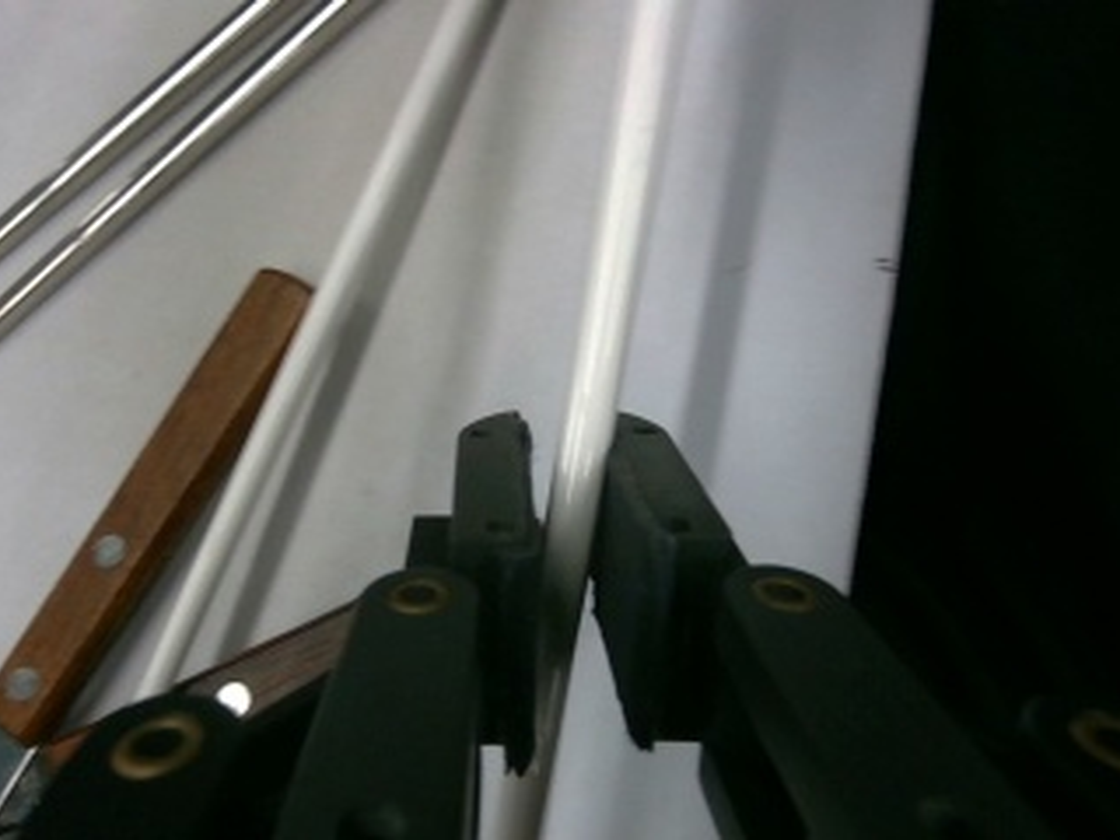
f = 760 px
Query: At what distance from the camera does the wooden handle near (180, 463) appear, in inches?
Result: 5.6 inches
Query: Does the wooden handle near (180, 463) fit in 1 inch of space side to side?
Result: Yes
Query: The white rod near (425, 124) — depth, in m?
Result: 0.162 meters
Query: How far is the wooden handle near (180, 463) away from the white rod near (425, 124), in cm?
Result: 8.6 centimeters
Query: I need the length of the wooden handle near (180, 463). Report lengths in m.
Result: 0.095 meters
